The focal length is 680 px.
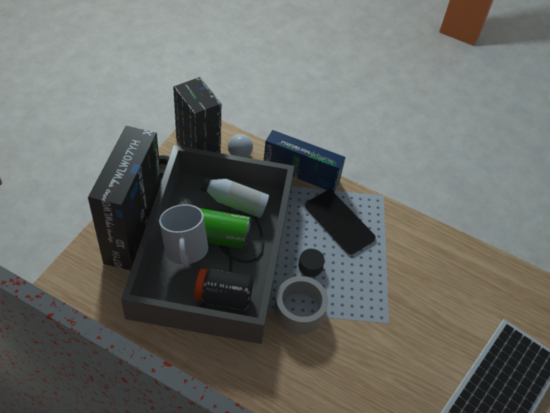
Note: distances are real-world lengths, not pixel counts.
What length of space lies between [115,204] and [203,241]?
0.622 ft

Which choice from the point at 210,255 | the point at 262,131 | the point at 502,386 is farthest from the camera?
the point at 262,131

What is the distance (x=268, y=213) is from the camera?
144.1 centimetres

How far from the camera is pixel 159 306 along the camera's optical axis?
1208mm

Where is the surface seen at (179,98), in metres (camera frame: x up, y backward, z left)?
(0.227, -1.420, 0.201)

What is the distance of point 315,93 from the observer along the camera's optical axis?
9.615ft

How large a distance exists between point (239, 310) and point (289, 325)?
0.339 feet

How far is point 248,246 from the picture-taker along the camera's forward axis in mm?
1386

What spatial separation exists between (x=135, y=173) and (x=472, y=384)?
2.352 ft

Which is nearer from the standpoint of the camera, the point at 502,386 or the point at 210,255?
the point at 502,386

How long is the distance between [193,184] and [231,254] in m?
0.20

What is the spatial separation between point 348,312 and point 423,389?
19.8 centimetres

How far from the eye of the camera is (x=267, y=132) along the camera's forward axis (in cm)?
276.9

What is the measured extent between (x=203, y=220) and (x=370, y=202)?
0.41 metres

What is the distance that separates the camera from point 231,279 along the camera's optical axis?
4.124ft

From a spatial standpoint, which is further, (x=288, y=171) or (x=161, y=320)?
(x=288, y=171)

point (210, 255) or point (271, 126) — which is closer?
point (210, 255)

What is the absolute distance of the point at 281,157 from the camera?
1.48m

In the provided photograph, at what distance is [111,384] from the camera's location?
0.75 meters

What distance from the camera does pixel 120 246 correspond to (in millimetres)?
1270

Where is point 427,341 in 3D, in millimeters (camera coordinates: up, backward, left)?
(-256, -1291, -291)

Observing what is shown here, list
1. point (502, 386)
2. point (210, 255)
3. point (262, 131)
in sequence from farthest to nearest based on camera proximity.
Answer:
point (262, 131) > point (210, 255) > point (502, 386)

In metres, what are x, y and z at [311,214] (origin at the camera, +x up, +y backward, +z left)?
(-0.017, -1.448, -0.079)
